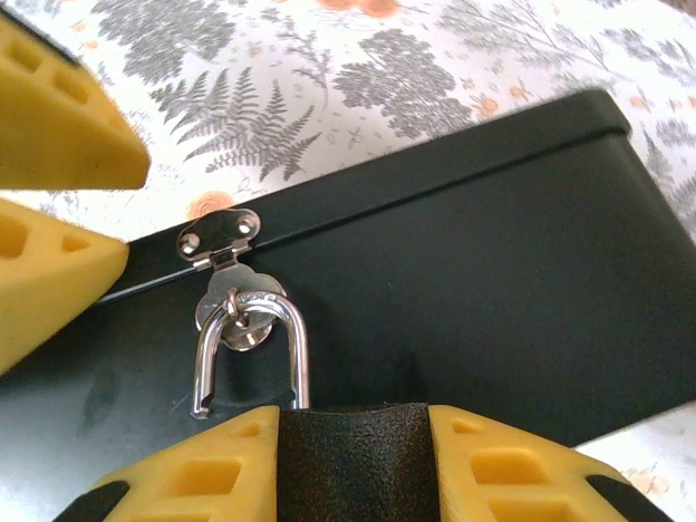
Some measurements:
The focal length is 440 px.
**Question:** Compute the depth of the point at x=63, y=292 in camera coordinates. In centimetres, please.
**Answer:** 9.2 centimetres

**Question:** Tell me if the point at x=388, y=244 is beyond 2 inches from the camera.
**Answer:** yes

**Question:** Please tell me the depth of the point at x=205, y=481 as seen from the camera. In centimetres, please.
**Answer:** 7.3 centimetres

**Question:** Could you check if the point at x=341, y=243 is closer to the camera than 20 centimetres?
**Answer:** yes

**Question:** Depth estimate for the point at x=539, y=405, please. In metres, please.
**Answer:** 0.103 metres

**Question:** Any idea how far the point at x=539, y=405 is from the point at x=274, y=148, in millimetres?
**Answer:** 286 millimetres

